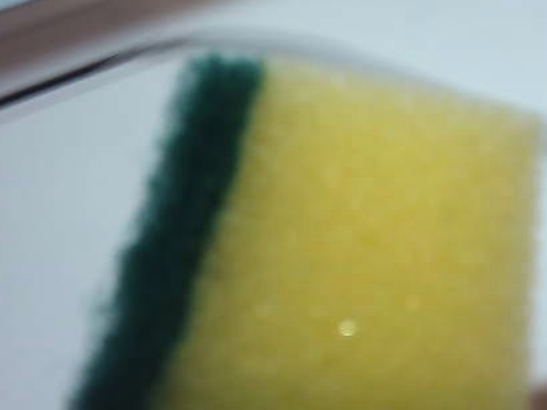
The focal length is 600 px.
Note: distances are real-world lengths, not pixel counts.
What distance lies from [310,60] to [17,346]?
0.816 ft

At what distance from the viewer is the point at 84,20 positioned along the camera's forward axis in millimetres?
500

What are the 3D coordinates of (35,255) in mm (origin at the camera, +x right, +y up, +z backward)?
(-127, -26, -344)

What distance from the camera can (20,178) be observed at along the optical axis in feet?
1.269

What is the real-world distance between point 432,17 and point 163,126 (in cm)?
20.9

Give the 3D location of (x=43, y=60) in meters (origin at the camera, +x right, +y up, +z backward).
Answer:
(-0.171, 0.109, -0.469)

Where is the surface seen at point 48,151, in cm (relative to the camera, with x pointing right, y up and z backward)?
(-14.1, 3.4, -39.9)

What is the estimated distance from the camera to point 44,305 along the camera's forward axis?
0.322m

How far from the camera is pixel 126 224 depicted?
1.136ft

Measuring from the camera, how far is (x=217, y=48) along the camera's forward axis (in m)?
0.445

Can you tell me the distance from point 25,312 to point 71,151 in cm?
11.4

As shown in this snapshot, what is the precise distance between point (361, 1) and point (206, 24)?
0.401 ft

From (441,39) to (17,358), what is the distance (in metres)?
0.321

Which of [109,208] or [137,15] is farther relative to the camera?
[137,15]

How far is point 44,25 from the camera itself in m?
0.502

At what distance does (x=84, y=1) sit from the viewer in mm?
520

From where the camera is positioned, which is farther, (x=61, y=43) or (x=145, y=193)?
(x=61, y=43)

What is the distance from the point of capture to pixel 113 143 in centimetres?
39.4

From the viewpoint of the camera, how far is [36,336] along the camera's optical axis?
31.1cm

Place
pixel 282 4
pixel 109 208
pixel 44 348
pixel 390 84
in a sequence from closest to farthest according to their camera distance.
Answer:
pixel 44 348 < pixel 109 208 < pixel 390 84 < pixel 282 4

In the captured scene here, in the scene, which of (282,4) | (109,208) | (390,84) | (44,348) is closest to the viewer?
(44,348)

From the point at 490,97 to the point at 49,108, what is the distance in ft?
0.967

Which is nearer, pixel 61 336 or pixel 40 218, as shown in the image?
pixel 61 336
